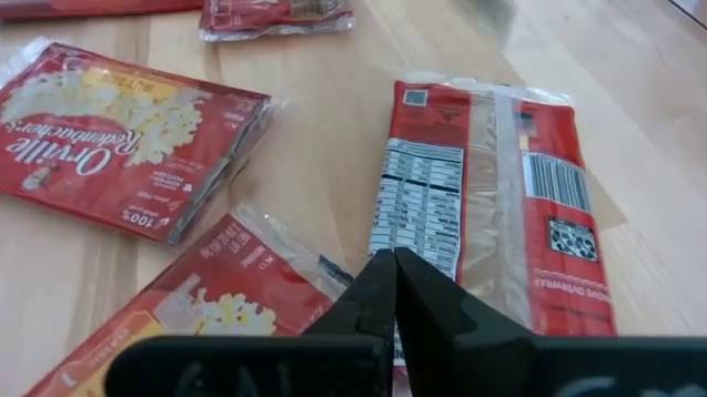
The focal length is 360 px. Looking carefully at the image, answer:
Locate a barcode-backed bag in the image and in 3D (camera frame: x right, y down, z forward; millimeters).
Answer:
[486,189], at (62, -4, 167)

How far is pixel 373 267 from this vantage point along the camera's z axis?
8.8 centimetres

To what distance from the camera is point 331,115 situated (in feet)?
0.697

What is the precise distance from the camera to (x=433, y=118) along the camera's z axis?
19.2 cm

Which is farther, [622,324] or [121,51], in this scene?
[121,51]

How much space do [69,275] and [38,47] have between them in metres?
0.179

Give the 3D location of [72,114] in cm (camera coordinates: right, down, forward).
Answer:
(-15.5, -4.6, 19.6)

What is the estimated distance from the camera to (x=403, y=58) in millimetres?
241

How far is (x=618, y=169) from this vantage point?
192mm

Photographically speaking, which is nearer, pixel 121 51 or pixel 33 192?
pixel 33 192

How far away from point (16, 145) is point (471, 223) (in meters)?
0.231

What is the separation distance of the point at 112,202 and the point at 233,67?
0.389 ft

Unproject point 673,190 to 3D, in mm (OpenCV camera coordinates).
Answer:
(167, -4, 184)

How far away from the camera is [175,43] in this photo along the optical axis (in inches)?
9.84

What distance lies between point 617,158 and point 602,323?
0.342 ft

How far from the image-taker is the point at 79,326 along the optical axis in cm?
14.8

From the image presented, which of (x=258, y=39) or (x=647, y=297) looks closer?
(x=647, y=297)

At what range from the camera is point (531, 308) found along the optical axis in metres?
0.138
